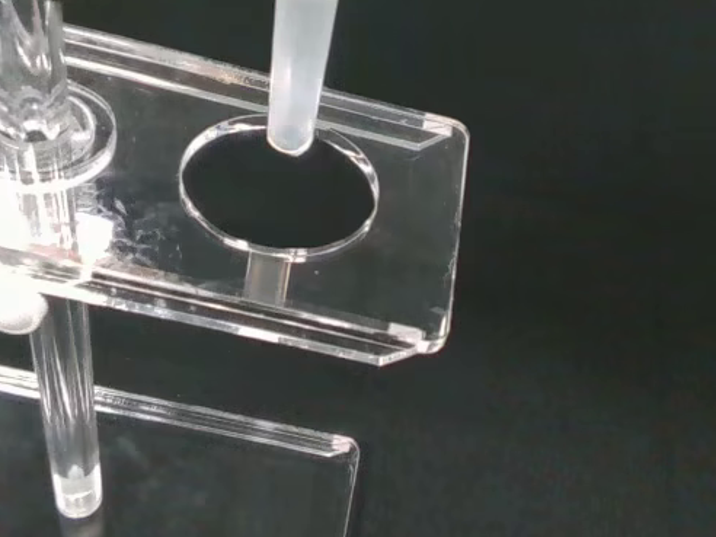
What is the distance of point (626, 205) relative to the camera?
1.672 ft

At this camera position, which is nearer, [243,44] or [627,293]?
[627,293]

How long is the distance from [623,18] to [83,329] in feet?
1.715

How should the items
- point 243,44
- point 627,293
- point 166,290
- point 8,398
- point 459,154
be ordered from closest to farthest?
point 166,290 → point 459,154 → point 8,398 → point 627,293 → point 243,44

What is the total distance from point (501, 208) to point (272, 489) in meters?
0.212

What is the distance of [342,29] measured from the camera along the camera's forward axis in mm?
578

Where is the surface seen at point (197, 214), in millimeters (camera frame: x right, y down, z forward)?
(-35, -12, 193)

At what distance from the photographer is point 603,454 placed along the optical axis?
0.394 m

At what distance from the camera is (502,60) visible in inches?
23.11

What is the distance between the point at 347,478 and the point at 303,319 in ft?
0.650

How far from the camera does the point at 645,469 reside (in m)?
0.394

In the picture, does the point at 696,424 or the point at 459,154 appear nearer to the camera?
the point at 459,154

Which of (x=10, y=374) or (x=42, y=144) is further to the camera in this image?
(x=10, y=374)

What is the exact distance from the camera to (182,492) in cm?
34.9

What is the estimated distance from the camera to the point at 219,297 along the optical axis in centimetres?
18.1

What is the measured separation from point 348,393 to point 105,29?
0.282 meters

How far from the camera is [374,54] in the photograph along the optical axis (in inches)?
22.27

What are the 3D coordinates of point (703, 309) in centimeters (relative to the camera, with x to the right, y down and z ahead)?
(18.2, 2.2, 46.5)

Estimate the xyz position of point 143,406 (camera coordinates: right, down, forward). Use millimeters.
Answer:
(-87, 56, 371)

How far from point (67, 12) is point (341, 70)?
0.166 meters

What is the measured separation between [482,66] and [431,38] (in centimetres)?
4.0

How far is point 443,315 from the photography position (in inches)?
7.34

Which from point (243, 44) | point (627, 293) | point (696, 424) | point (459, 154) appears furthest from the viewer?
point (243, 44)
